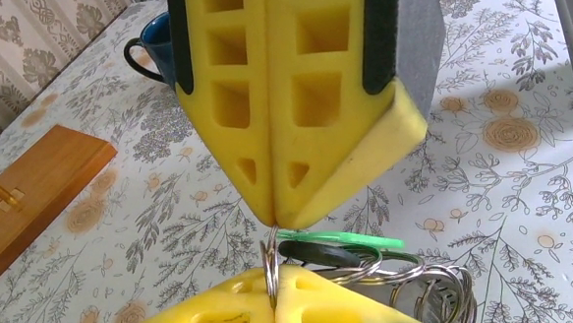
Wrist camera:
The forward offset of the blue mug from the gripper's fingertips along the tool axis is forty-one centimetres.
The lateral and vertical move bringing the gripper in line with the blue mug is fourteen centimetres to the left and zero centimetres up.
